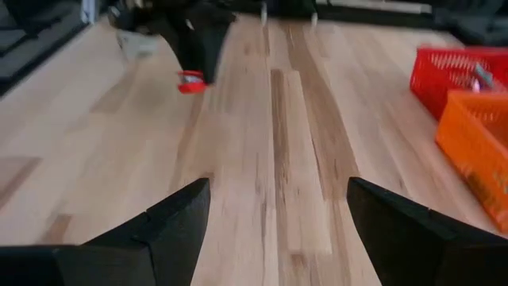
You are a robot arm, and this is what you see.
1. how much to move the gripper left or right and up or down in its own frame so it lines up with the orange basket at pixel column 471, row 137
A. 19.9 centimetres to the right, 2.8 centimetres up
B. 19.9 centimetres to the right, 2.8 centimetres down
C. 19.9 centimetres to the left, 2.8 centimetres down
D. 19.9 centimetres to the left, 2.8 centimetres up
B
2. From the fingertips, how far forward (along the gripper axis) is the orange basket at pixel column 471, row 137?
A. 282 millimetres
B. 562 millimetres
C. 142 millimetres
C
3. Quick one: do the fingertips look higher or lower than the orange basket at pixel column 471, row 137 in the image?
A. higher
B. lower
B
